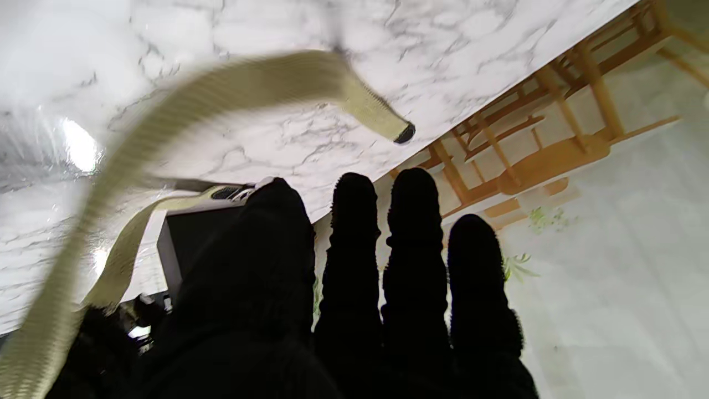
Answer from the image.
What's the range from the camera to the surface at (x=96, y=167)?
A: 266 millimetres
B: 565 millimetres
A: 266 millimetres
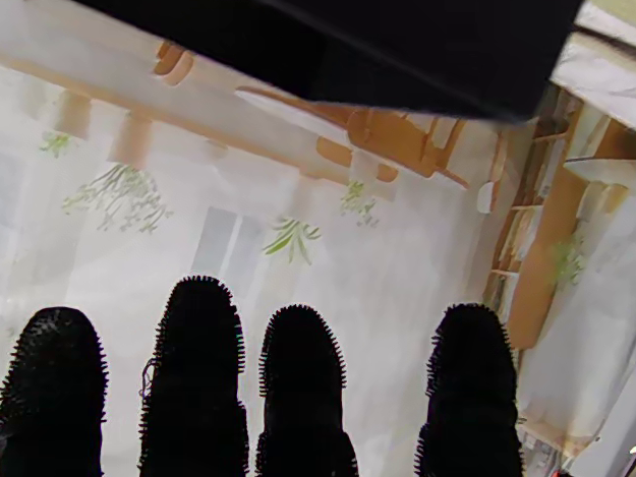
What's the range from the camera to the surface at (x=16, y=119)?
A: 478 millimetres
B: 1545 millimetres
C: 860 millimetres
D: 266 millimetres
A: 478 millimetres
